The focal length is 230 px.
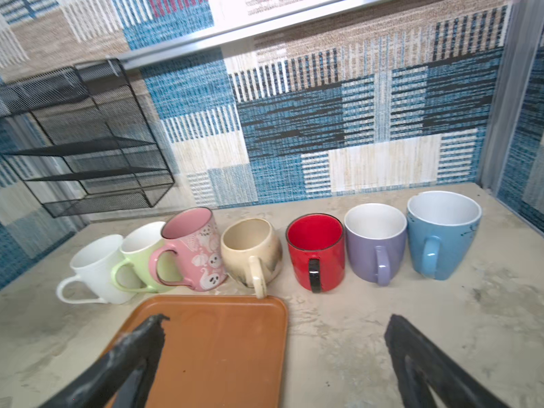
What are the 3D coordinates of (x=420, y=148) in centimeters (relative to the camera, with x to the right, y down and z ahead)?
(35.2, -12.2, 53.6)

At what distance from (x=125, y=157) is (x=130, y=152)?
0.02 metres

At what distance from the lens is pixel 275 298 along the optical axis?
1.153 ft

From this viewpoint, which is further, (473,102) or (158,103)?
(158,103)

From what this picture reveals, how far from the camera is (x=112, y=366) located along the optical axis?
0.226 feet

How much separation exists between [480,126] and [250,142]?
526 mm

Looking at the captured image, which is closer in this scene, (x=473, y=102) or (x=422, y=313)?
(x=422, y=313)

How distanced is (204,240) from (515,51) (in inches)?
25.14

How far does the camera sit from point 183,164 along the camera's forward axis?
661 mm

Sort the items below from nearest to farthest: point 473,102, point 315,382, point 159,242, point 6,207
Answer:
point 315,382 < point 159,242 < point 473,102 < point 6,207

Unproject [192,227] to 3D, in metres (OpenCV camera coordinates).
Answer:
(-0.146, 0.042, 0.428)

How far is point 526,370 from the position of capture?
9.09 inches

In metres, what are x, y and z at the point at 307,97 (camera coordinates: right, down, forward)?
(0.082, -0.231, 0.528)

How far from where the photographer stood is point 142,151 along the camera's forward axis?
649mm

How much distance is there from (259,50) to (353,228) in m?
0.41

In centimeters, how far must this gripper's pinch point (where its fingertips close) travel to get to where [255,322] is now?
26.8

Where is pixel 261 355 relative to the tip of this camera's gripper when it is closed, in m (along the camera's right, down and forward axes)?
(-0.014, 0.132, 0.201)

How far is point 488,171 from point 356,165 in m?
0.28

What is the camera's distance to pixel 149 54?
509mm

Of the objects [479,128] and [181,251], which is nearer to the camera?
[181,251]

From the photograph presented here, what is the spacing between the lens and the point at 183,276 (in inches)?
15.43

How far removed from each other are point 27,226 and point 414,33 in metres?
1.08

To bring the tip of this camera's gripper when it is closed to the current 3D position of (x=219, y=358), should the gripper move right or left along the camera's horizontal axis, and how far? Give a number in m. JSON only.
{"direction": "left", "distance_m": 0.070}

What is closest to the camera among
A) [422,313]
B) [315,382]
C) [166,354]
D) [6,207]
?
[315,382]

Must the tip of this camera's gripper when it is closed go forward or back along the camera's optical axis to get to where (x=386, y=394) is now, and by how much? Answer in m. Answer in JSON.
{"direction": "forward", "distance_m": 0.144}

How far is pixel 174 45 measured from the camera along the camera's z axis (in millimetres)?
489

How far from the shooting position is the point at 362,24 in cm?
44.7
